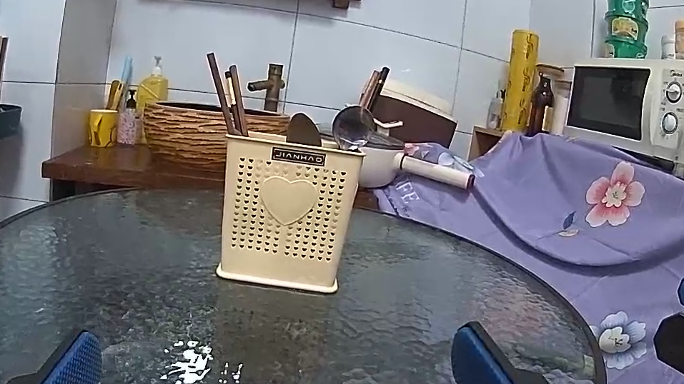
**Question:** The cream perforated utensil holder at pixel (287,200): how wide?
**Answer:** approximately 13.1 centimeters

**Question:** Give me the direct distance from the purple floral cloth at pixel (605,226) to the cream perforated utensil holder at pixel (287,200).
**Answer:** approximately 75.9 centimeters

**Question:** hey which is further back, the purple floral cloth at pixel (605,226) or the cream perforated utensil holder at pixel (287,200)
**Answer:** the purple floral cloth

